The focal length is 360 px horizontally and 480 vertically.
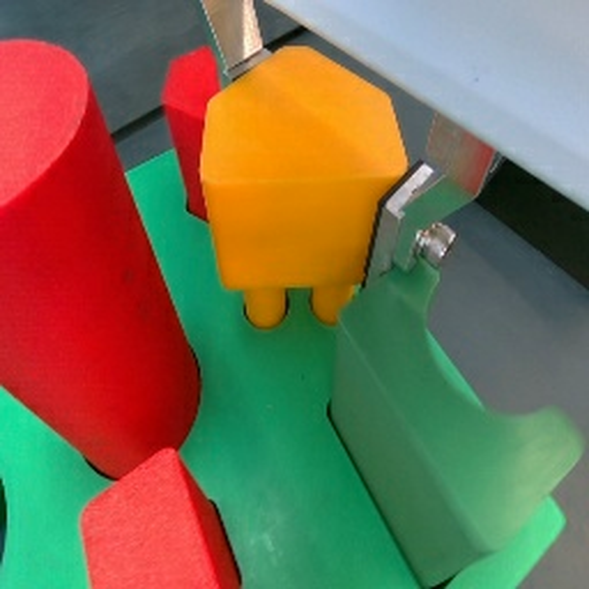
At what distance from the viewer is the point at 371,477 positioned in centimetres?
12.6

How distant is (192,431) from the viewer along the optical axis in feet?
0.478

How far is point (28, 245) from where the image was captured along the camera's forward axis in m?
0.066

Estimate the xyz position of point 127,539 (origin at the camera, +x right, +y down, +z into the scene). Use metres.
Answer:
(-0.037, 0.042, 0.082)

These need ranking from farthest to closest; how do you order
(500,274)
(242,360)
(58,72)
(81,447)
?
(500,274)
(242,360)
(81,447)
(58,72)

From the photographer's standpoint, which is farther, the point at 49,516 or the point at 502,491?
the point at 49,516

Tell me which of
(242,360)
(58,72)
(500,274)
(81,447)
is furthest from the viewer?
(500,274)

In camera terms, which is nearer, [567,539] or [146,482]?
[146,482]

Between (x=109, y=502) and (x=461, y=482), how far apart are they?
0.084 m

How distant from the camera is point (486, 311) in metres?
0.225

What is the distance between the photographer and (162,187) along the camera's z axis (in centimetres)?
21.1

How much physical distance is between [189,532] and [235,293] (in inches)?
4.03

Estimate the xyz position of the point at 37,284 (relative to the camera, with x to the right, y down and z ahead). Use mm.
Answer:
(-49, -2, 71)

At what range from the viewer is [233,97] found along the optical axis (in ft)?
0.442

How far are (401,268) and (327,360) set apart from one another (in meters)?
0.054

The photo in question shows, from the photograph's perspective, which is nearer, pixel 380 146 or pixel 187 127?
pixel 380 146

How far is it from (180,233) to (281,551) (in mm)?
128

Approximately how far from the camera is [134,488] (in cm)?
8.7

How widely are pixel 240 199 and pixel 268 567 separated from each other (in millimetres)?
94

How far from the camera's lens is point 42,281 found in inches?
2.80

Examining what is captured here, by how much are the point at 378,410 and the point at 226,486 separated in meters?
0.066

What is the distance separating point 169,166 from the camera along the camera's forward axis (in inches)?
8.59

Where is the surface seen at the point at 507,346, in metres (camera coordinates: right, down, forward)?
(0.131, 0.022, 0.214)
